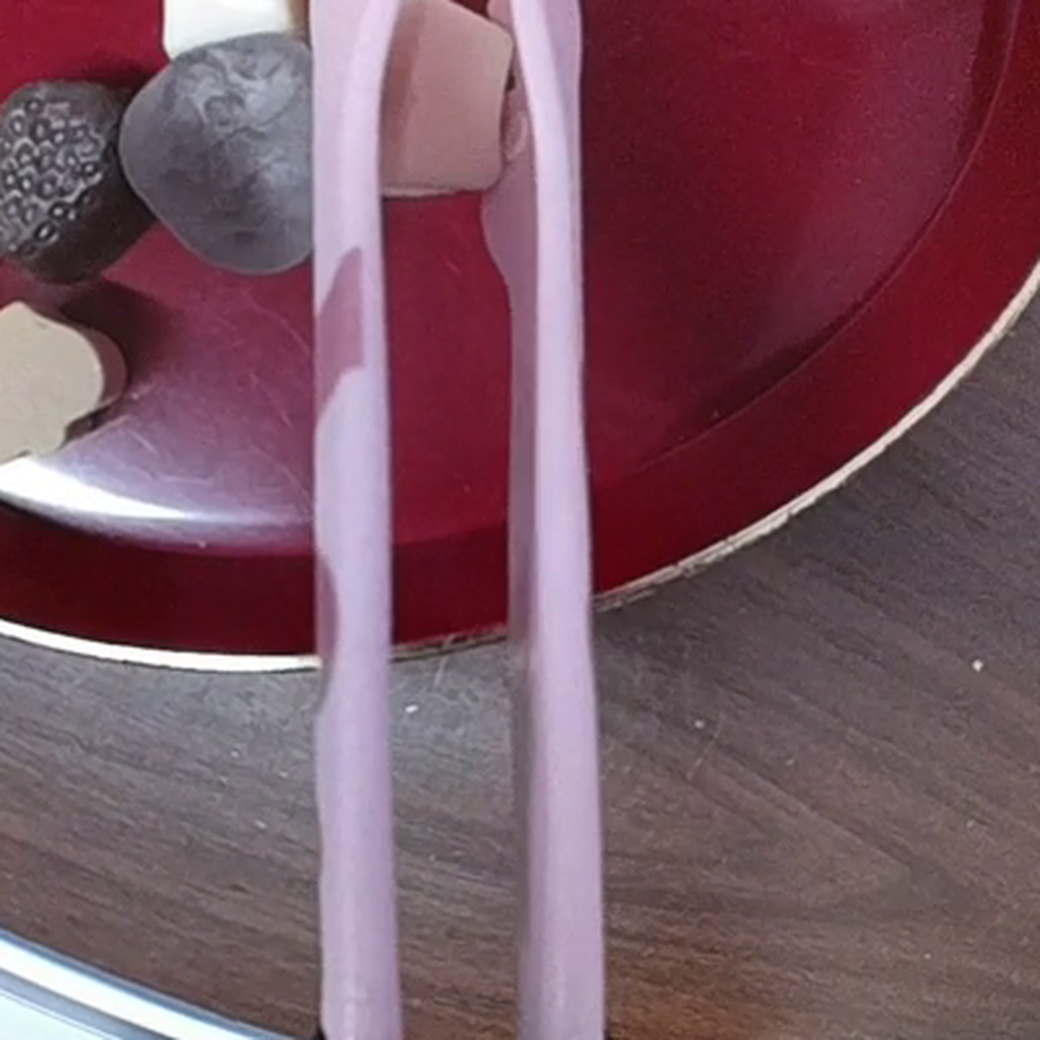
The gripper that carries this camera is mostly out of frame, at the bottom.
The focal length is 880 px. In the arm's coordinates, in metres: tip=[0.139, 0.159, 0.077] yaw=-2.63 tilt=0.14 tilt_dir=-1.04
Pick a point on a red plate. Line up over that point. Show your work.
Red plate: pixel (841, 144)
Where the gripper would land: (459, 755)
Error right in the picture ≈ 0.067 m
Error up in the picture ≈ 0.111 m
Picture right, in the arm's axes = (cos(yaw), sin(yaw)) = (cos(-2.63), sin(-2.63)) = (-0.872, -0.490)
Picture up, in the arm's axes = (-sin(yaw), cos(yaw)) = (0.490, -0.872)
Move = error right * picture right + error up * picture up = 0.067 * (-0.872, -0.490) + 0.111 * (0.490, -0.872) = (-0.004, -0.130) m
New position = tip + move = (0.139, 0.159) + (-0.004, -0.130) = (0.135, 0.029) m
Length of the move = sqrt((-0.004)^2 + (-0.130)^2) = 0.130 m
Lined up to begin with (within 0.02 m)? 0.130 >= 0.02, so no
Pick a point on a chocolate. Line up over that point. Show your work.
Chocolate: pixel (217, 131)
Where the gripper would land: (459, 755)
Error right in the picture ≈ -0.030 m
Error up in the picture ≈ 0.105 m
Picture right, in the arm's axes = (cos(yaw), sin(yaw)) = (cos(-2.63), sin(-2.63)) = (-0.872, -0.490)
Picture up, in the arm's axes = (-sin(yaw), cos(yaw)) = (0.490, -0.872)
Move = error right * picture right + error up * picture up = -0.030 * (-0.872, -0.490) + 0.105 * (0.490, -0.872) = (0.078, -0.077) m
New position = tip + move = (0.139, 0.159) + (0.078, -0.077) = (0.217, 0.082) m
Length of the move = sqrt(0.078^2 + (-0.077)^2) = 0.110 m
Lined up to begin with (within 0.02 m)? 0.110 >= 0.02, so no
